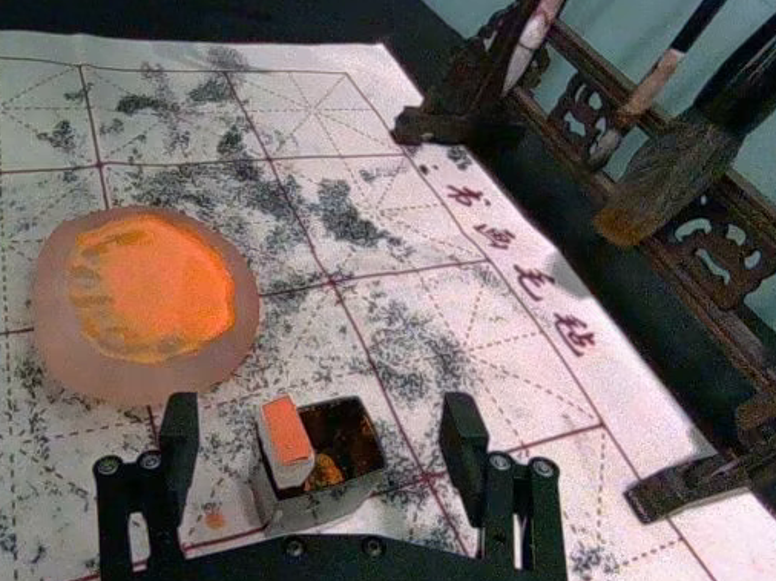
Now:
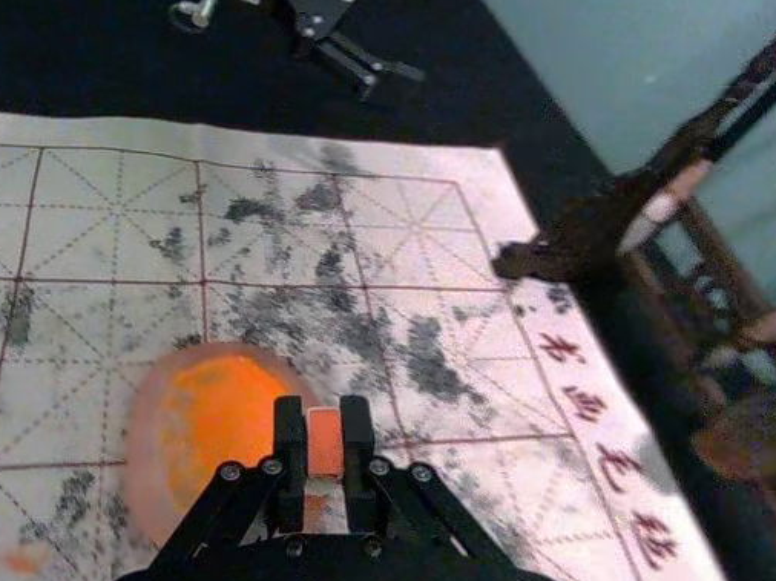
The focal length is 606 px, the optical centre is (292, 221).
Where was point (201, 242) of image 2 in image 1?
[93, 132]
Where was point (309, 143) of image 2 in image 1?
[195, 47]
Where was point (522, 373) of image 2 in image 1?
[433, 217]
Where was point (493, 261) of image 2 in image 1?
[391, 131]
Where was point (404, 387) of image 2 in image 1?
[321, 237]
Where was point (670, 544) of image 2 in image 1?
[589, 335]
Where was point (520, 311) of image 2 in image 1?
[424, 170]
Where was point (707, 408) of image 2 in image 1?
[602, 198]
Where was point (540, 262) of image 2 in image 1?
[436, 122]
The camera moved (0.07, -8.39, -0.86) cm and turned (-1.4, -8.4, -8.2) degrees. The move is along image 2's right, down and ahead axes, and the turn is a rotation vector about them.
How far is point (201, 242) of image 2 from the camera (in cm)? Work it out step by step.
Same point in image 1: (93, 132)
Lens distortion: small
With the camera's turn undone = (93, 132) rotated by (1.4, 8.4, 8.2) degrees = (202, 100)
Parallax in y = 100 - 242 = -142 px
Pixels from centre = 100 - 221 = -121 px
Depth = (focal length * move down - pixels from centre * move ahead) / parallax = (606 * (-8.39) - (-121) * (-0.86)) / (-142) = (-5084.34 - 104.06) / (-142) = -5188.4 / (-142) = 36.5 cm
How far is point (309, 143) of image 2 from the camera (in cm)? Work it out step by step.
Same point in image 1: (195, 47)
Lens distortion: small
With the camera's turn undone = (195, 47) rotated by (1.4, 8.4, 8.2) degrees = (311, 27)
Parallax in y = 27 - 143 = -116 px
Pixels from centre = 27 - 221 = -194 px
Depth = (focal length * move down - pixels from centre * move ahead) / parallax = (606 * (-8.39) - (-194) * (-0.86)) / (-116) = (-5084.34 - 166.84) / (-116) = -5251.18 / (-116) = 45.3 cm
